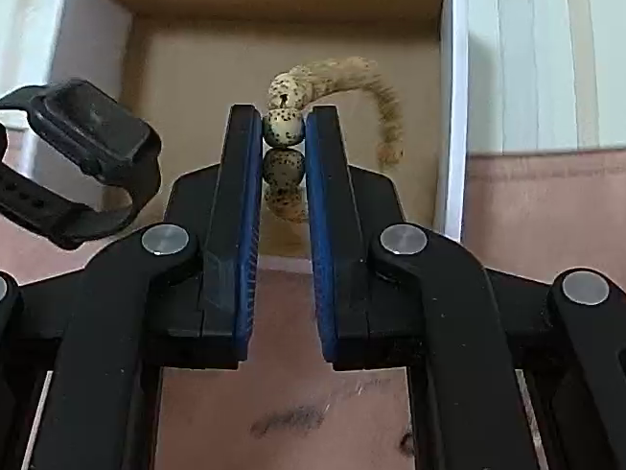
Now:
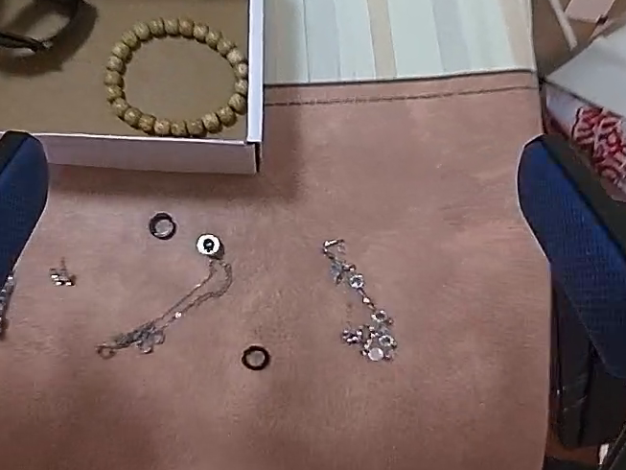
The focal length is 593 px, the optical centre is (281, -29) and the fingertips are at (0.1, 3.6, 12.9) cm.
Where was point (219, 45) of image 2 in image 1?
[394, 97]
